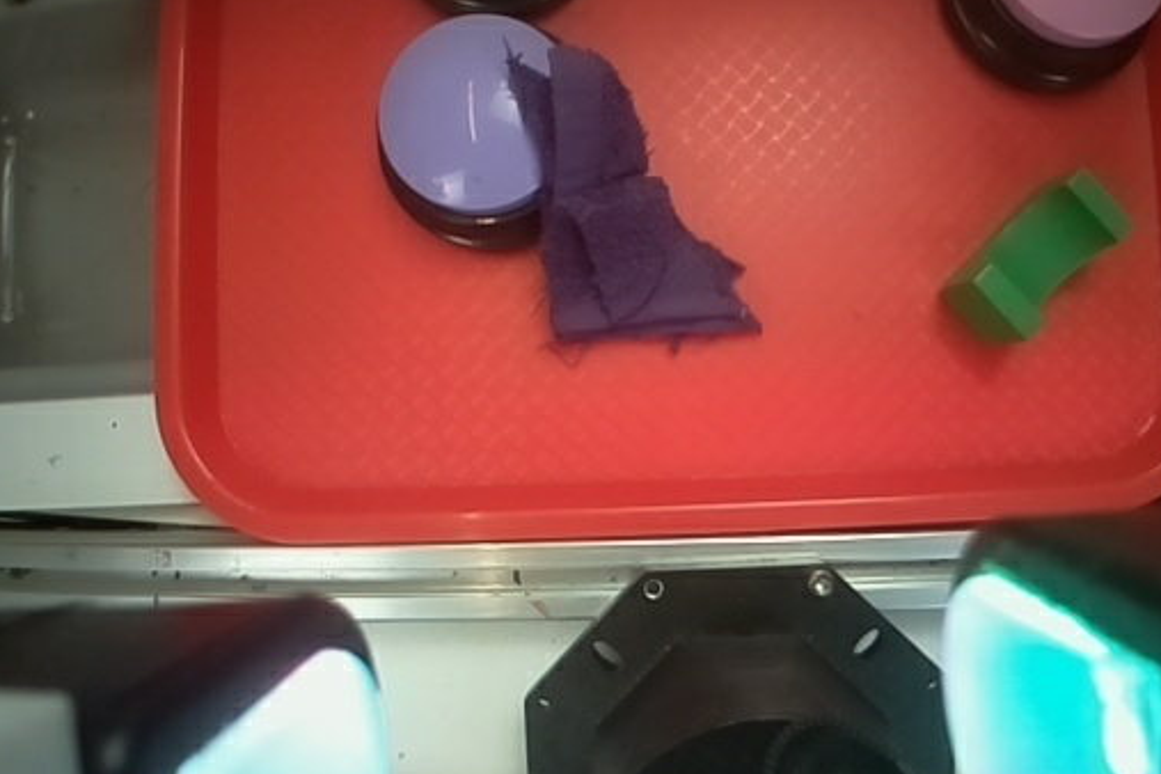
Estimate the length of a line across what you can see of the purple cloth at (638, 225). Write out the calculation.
True size ≈ 9.6 cm
Edges: (612, 67), (657, 338)
Apparent size = √((657 − 612)² + (338 − 67)²) = 275 px
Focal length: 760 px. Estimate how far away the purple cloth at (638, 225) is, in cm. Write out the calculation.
Depth = focal length × true size ÷ apparent size = 760 × 9.6 ÷ 275 = 26.5 cm
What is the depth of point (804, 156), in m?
0.291
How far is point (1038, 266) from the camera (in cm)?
27.6
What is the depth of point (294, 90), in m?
0.288
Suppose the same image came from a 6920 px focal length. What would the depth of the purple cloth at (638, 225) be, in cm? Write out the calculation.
Depth = focal length × true size ÷ apparent size = 6920 × 9.6 ÷ 275 = 241.6 cm
